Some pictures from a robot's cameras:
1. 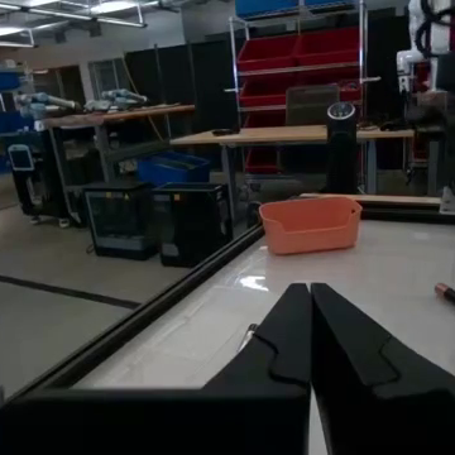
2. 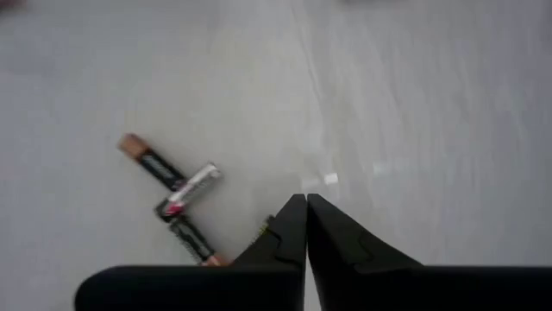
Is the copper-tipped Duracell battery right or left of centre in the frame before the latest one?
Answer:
Right
